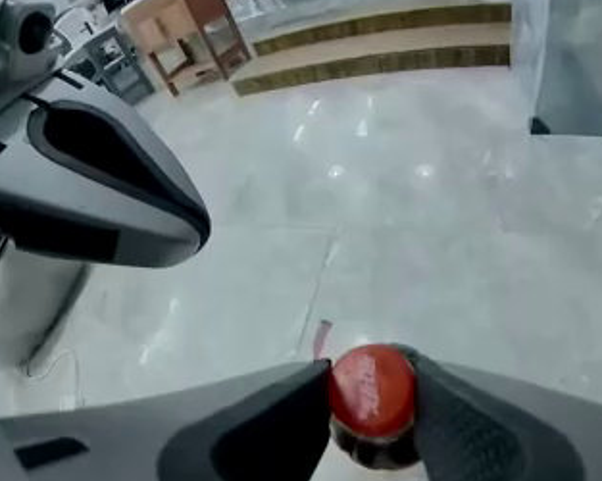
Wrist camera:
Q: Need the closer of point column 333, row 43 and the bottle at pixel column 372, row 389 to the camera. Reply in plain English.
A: Of the two, point column 333, row 43 and the bottle at pixel column 372, row 389, the one nearest the camera is the bottle at pixel column 372, row 389.
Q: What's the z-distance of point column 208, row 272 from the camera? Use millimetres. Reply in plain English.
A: From the viewpoint of this photo, point column 208, row 272 is 844 mm away.
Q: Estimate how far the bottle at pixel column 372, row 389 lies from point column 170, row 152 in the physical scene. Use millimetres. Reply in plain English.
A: The segment joining point column 170, row 152 and the bottle at pixel column 372, row 389 has a length of 146 mm.
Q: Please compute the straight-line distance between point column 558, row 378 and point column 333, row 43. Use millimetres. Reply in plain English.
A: Going straight from point column 558, row 378 to point column 333, row 43 covers 1752 mm.
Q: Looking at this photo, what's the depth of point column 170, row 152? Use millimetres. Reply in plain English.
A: Measured from the camera, point column 170, row 152 is 150 mm away.
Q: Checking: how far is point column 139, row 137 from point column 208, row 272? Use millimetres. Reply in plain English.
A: The 3D distance between point column 139, row 137 and point column 208, row 272 comes to 738 mm.
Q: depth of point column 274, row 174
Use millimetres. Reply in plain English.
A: The distance from the camera to point column 274, row 174 is 1009 mm.
